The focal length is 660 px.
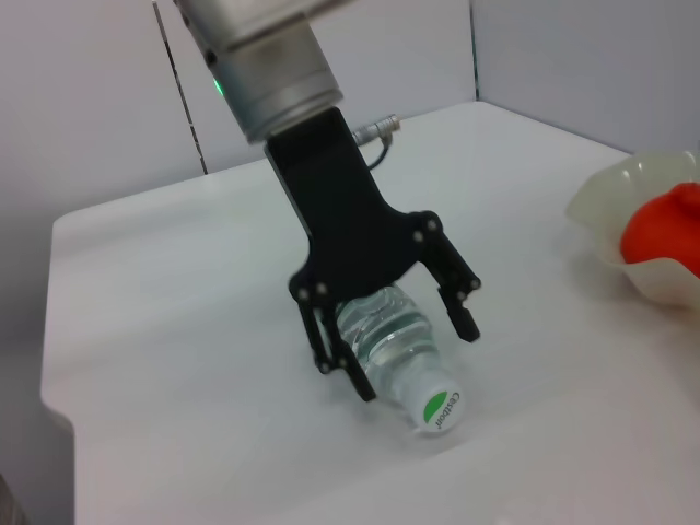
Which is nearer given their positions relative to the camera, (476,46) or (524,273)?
(524,273)

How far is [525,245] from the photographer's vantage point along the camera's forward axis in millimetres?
574

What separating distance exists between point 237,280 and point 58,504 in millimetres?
636

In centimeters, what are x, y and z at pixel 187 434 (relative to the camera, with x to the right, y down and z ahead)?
(-10.9, 10.9, 42.7)

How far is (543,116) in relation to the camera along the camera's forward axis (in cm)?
83.5

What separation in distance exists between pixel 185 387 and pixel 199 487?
10.1 cm

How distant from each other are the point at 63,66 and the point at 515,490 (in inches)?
26.60

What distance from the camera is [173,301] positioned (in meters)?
0.59

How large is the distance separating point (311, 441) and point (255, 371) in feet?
0.30

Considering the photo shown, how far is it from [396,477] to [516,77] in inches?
25.11

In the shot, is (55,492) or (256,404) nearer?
(256,404)

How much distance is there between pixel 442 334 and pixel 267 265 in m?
0.21

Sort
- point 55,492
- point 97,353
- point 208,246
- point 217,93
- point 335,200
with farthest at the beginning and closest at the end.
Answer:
1. point 55,492
2. point 217,93
3. point 208,246
4. point 97,353
5. point 335,200

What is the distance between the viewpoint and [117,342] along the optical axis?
0.54 metres

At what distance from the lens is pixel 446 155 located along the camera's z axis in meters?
0.79

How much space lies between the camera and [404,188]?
729mm

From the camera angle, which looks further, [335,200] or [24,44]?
[24,44]

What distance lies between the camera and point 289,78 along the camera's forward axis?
0.33m

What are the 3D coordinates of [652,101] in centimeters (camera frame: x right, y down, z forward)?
(28.9, -16.0, 65.6)

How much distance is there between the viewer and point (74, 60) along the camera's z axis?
0.76 m

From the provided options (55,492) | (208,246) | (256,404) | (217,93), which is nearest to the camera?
(256,404)

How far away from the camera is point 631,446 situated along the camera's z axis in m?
0.36

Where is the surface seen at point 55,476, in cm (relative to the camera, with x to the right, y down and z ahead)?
(-44.4, 31.2, 98.3)
